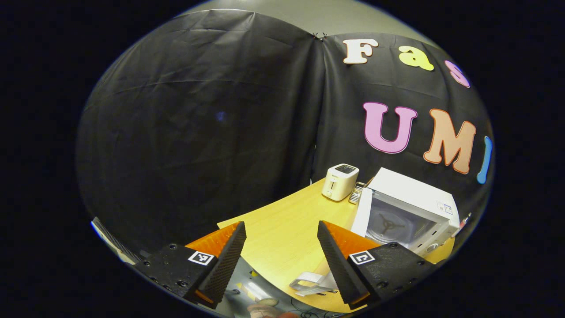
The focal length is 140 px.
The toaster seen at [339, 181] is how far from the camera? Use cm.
60.5 cm
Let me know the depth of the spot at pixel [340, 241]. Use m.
0.093 m
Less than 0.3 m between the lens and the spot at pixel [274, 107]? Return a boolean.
False
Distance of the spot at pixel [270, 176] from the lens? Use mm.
725 mm
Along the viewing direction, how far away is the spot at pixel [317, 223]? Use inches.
19.4 in
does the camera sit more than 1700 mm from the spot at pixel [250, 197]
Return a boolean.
False
